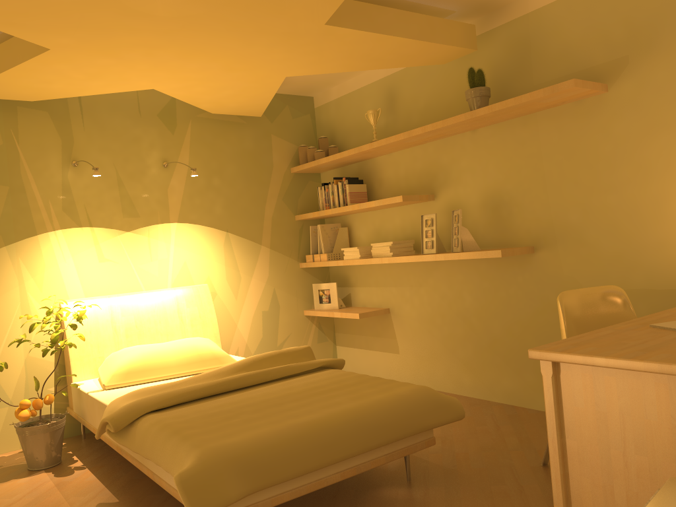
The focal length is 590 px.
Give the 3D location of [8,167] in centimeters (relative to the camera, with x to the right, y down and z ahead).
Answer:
(-207, -54, 369)

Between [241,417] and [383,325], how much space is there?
7.68ft

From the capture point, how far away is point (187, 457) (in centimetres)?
201

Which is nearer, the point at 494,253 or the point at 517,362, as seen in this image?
the point at 494,253

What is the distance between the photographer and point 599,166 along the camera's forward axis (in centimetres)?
306

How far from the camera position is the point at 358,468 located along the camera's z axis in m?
2.30

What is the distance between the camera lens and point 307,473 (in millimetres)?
2112

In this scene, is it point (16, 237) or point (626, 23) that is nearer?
point (626, 23)

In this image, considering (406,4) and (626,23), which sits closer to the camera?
(626,23)

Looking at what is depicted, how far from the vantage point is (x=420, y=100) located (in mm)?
4059

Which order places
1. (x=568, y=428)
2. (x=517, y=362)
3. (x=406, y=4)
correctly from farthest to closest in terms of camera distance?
(x=517, y=362) → (x=406, y=4) → (x=568, y=428)

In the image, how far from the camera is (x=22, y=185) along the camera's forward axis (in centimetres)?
373

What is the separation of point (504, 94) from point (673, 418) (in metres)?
2.47

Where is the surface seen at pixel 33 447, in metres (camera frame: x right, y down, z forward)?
(-1.66, 1.06, 3.20)

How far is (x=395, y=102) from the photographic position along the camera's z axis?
14.0 ft

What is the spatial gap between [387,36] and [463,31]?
577 millimetres

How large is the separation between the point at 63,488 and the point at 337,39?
2.67 meters

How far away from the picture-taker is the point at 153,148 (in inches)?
167

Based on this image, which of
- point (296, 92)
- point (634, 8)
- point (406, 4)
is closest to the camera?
point (634, 8)

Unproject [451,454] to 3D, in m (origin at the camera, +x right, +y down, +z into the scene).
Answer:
(0.56, 0.99, 2.89)

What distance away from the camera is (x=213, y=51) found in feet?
10.1

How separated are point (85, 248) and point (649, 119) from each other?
11.3 feet

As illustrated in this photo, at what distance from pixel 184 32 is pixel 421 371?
2763 mm
